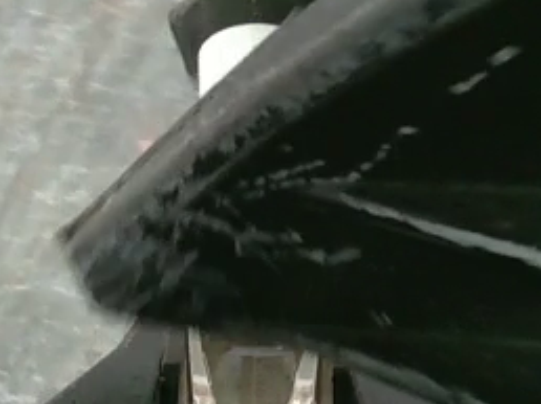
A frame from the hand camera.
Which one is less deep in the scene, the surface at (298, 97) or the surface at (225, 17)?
The surface at (298, 97).

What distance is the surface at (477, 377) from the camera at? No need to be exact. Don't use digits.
Eight centimetres.

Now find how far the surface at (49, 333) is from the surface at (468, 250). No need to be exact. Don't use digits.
Fifty-two centimetres.

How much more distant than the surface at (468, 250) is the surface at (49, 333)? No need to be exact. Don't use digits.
Forty-eight centimetres.

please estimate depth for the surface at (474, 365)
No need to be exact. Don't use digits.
Eight centimetres.

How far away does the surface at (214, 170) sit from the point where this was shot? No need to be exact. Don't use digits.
Seven centimetres.

